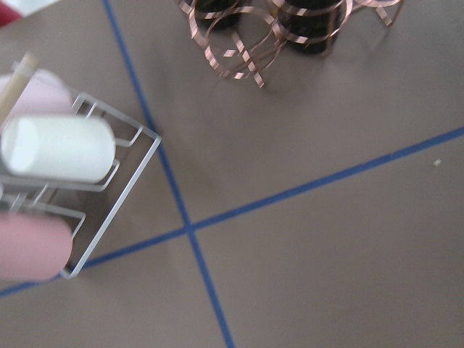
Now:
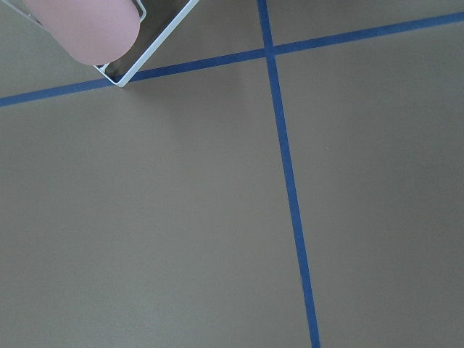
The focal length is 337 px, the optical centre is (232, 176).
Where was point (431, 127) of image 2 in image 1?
[338, 274]
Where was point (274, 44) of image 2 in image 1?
[191, 222]
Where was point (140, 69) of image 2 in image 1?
[87, 259]
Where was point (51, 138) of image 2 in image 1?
[24, 328]
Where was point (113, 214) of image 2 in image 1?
out of view
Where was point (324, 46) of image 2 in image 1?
[233, 217]
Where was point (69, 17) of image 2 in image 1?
[7, 271]
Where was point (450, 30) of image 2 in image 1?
[336, 186]
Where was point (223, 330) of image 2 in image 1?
out of view
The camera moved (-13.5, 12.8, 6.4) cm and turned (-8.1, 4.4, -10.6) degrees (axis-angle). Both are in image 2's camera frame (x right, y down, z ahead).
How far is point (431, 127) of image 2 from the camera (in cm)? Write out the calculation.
Match in image 1: (338, 274)
Lens distortion: small
Corrected for the turn = (338, 274) rotated by (8.1, -4.4, 10.6) degrees = (293, 237)
Disparity in x = 293 - 431 = -138 px
Pixels from centre = 293 - 232 = 61 px
Depth = (focal length * move right - pixels from centre * move ahead) / disparity = (337 * (-13.5) - 61 * 6.4) / (-138) = (-4549.5 - 390.4) / (-138) = -4939.9 / (-138) = 35.8 cm
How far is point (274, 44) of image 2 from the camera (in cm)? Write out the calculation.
Match in image 1: (191, 222)
Lens distortion: small
Corrected for the turn = (191, 222) rotated by (8.1, -4.4, 10.6) degrees = (162, 164)
Disparity in y = 164 - 44 = 120 px
Pixels from centre = 164 - 176 = -12 px
Depth = (focal length * move down - pixels from centre * move ahead) / disparity = (337 * 12.8 - (-12) * 6.4) / 120 = (4313.6 - (-76.8)) / 120 = 4390.4 / 120 = 36.6 cm
